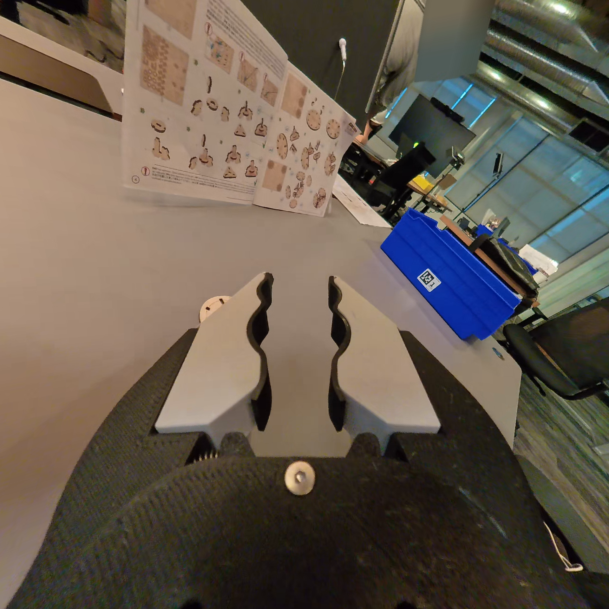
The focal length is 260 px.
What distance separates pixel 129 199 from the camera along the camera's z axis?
238mm

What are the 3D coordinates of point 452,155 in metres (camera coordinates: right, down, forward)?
(1.903, -1.907, 3.278)

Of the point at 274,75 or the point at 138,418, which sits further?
the point at 274,75

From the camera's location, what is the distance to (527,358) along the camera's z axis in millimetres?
1679

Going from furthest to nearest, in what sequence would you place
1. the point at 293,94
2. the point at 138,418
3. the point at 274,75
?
the point at 293,94 > the point at 274,75 > the point at 138,418

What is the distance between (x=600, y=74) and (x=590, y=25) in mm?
749

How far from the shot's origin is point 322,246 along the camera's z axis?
16.38 inches

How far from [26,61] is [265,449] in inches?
18.86

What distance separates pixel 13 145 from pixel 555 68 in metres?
5.91

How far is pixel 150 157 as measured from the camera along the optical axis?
0.746ft

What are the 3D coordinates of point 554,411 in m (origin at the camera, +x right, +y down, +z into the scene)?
(2.738, 1.167, 2.794)

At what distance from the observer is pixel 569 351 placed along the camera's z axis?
1741 millimetres

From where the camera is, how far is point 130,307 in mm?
173

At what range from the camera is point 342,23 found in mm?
356

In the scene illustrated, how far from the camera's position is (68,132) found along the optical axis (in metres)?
0.25

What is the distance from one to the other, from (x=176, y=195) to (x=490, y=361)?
24.42 inches

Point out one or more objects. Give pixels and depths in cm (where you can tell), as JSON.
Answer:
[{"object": "open instruction booklet", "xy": [214, 108], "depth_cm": 25.3}, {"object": "blue bin", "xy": [455, 283], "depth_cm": 49.5}, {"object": "small pale wooden disc", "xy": [211, 306]}]

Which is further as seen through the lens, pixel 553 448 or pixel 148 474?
pixel 553 448
